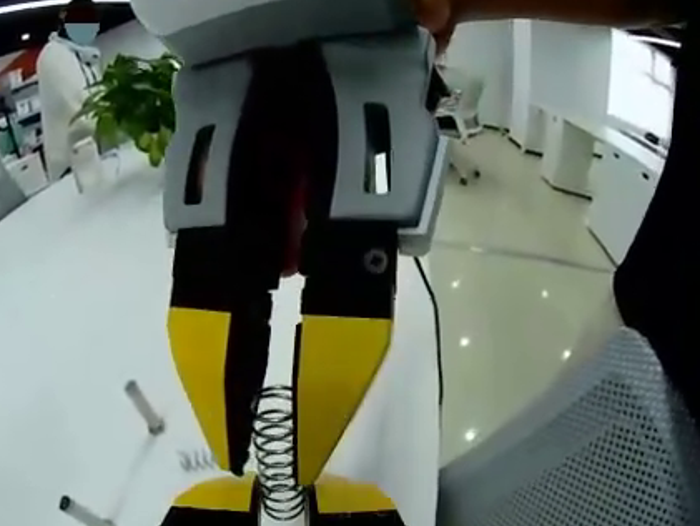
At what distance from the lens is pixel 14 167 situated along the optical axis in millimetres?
1885

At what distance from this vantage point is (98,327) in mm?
331

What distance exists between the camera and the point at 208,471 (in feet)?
0.683

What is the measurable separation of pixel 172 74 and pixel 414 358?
2.257 feet

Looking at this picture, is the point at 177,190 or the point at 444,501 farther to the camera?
the point at 444,501

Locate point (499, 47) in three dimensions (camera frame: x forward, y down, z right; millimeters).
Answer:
(4150, -3201, 2318)

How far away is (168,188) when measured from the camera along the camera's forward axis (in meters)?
0.094

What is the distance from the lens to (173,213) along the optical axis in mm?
92

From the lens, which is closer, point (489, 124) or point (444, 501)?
point (444, 501)

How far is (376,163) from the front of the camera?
88 mm

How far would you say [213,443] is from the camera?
0.081 meters

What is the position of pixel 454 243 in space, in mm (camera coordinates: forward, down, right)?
(2206, -135, 677)

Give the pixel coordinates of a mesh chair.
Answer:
(564,513)

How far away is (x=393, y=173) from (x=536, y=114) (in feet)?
15.959

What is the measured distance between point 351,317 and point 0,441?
15.19 inches

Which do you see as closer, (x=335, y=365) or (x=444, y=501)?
(x=335, y=365)

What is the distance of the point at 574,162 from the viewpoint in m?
2.912

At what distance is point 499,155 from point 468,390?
367.8cm

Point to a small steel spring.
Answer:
[280,456]
